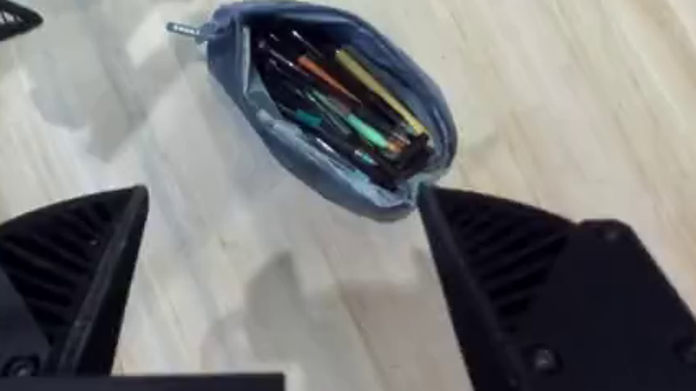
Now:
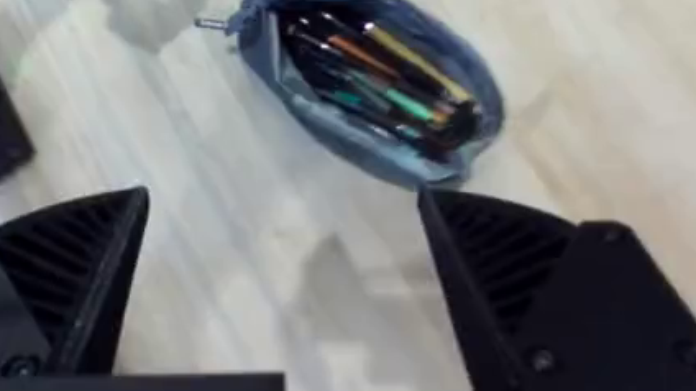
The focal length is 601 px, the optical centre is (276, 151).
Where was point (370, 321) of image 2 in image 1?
[307, 339]
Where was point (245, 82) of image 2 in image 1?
[208, 92]
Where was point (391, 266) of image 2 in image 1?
[331, 285]
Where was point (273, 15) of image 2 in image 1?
[246, 29]
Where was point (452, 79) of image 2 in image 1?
[410, 111]
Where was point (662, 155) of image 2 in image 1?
[594, 205]
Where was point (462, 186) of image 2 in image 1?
[408, 215]
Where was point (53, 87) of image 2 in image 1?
[9, 73]
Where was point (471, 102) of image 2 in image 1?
[426, 136]
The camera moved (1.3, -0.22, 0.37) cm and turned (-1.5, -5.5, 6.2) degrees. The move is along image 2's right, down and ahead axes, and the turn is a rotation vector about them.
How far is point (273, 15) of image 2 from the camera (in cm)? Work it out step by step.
In image 1: (246, 29)
Lens distortion: small
Corrected for the turn = (246, 29) rotated by (1.5, 5.5, -6.2) degrees = (290, 14)
Parallax in x = 290 - 273 = 17 px
Pixels from centre = 290 - 276 = 14 px
Depth = (focal length × move right - pixels from centre × move ahead) / parallax = (601 × 1.3 - 14 × 0.37) / 17 = (781.3 - 5.18) / 17 = 776.12 / 17 = 45.7 cm
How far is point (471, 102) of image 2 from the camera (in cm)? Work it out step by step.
In image 1: (426, 136)
Lens distortion: small
Corrected for the turn = (426, 136) rotated by (1.5, 5.5, -6.2) degrees = (486, 100)
Parallax in x = 486 - 471 = 15 px
Pixels from centre = 486 - 276 = 210 px
Depth = (focal length × move right - pixels from centre × move ahead) / parallax = (601 × 1.3 - 210 × 0.37) / 15 = (781.3 - 77.7) / 15 = 703.6 / 15 = 46.9 cm
